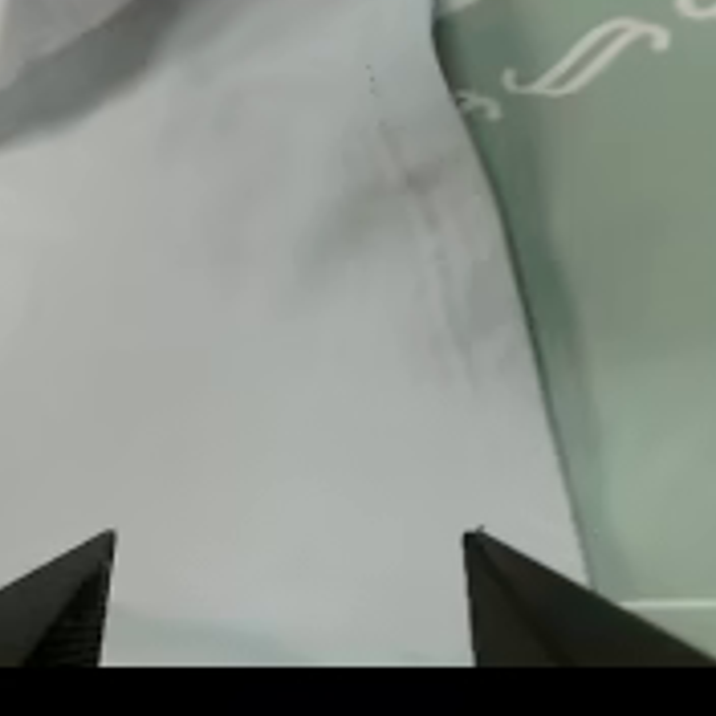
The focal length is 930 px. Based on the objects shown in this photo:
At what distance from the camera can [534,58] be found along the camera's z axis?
200 mm

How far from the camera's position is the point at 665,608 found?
221mm

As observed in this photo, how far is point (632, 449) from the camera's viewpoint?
0.213m

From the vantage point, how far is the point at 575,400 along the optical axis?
0.710 feet

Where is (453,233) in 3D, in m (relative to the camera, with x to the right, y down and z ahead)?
(0.022, -0.029, 0.222)

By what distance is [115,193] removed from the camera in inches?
11.12

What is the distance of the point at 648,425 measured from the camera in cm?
20.9

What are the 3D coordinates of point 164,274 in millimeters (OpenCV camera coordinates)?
(-59, -25, 280)

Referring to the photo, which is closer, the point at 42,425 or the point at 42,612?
the point at 42,612

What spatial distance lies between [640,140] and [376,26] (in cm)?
6.6

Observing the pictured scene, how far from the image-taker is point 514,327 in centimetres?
21.9

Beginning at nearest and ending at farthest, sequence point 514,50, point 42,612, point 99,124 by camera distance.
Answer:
1. point 42,612
2. point 514,50
3. point 99,124

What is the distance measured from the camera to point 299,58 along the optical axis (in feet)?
0.760

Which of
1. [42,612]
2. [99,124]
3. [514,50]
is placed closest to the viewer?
[42,612]

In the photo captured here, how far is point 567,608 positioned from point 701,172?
0.294 ft

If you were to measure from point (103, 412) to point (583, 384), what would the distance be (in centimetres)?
17.1

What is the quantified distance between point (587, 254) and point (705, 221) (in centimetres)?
2.5

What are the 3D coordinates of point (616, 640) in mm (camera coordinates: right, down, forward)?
(39, 43, 143)

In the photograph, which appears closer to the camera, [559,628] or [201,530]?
[559,628]

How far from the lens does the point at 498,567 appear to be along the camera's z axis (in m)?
0.176

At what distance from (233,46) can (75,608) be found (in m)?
0.150

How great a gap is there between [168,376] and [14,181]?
0.289 feet
